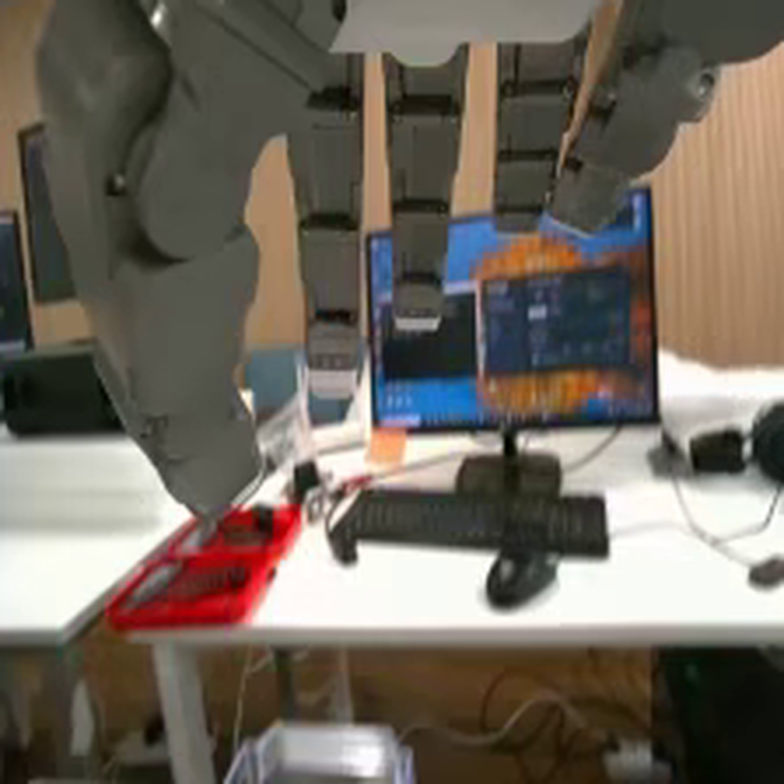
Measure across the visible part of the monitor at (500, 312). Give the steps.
Real size ≈ 52.7 cm
Edge pixels: (372, 317), (652, 307)
Apparent size = √((652 − 372)² + (317 − 307)²) = 280 px
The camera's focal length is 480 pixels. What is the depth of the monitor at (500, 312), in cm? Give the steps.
Depth = focal length × real size ÷ apparent size = 480 × 52.7 ÷ 280 = 90.3 cm
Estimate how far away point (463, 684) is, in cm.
169.6
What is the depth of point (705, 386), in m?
0.892
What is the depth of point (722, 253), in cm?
216.3
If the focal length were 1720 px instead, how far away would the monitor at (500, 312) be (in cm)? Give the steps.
Depth = focal length × real size ÷ apparent size = 1720 × 52.7 ÷ 280 = 323.7 cm
